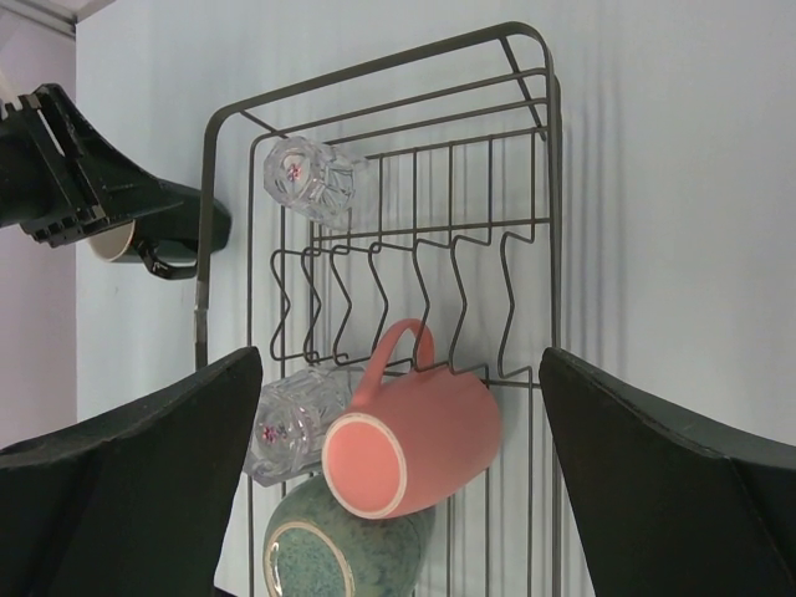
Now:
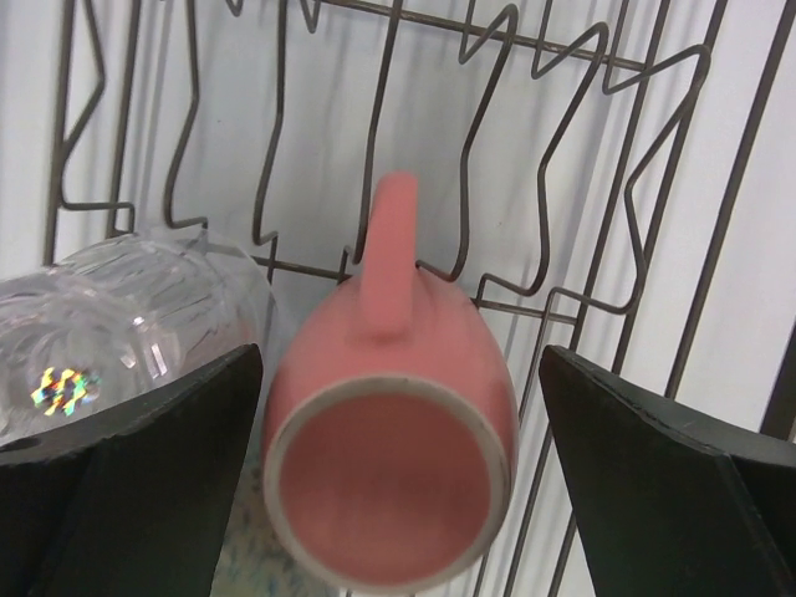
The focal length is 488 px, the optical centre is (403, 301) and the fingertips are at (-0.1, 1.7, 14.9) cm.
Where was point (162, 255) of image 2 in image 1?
[312, 376]
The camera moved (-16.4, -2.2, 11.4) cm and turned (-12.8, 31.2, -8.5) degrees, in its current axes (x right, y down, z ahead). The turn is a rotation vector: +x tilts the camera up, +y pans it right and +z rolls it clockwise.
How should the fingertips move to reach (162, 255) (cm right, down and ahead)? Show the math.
Match in image 1: (312, 376)
Lens distortion: small
Without the rotation = (312, 376) rotated by (12.8, -31.2, 8.5) degrees = (-36, 227)
Parallax in x = -36 - 162 = -198 px
Pixels from centre = -36 - 403 = -439 px
Depth = (focal length · move right - pixels from centre · move ahead) / parallax = (488 · (-16.4) - (-439) · 11.4) / (-198) = (-8003.2 - (-5004.6)) / (-198) = -2998.6 / (-198) = 15.1 cm
Right of the camera = (x - centre x) · depth / focal length = (162 - 403) · 15.1 / 488 = -7.5 cm
Down from the camera = (y - centre y) · depth / focal length = (255 - 301) · 15.1 / 488 = -1.4 cm
Offset = (right, down, depth) - fingertips = (-7.5, -1.4, 15.1) - (-0.1, 1.7, 14.9) = (-7.4, -3.1, 0.2) cm
Between the fingers? no
